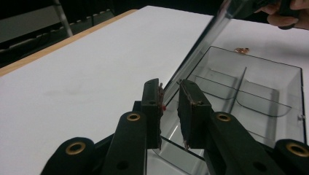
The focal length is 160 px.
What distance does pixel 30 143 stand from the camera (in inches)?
7.47

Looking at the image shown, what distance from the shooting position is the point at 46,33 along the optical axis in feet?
6.224

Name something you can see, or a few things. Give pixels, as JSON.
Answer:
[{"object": "small reddish scrap", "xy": [241, 50]}]

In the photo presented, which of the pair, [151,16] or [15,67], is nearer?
[15,67]

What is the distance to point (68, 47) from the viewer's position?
0.363 metres

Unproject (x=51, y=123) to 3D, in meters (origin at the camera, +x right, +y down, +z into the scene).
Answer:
(-0.138, 0.047, 0.211)

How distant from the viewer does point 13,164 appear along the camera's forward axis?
0.565 ft

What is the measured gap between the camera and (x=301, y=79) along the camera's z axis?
188 mm

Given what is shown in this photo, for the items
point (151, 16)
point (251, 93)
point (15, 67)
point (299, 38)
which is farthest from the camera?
point (151, 16)

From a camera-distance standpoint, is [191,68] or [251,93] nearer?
[191,68]

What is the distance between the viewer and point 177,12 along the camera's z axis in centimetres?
51.4

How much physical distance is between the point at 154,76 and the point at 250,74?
15.1 centimetres

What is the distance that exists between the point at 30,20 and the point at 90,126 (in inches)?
65.41

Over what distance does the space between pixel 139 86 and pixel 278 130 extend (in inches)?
7.57

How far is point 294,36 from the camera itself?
1.199ft

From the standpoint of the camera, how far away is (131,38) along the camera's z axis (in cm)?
38.2

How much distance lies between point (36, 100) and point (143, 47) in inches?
8.72

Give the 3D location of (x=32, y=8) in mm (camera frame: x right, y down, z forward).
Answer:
(-1127, -731, 1448)
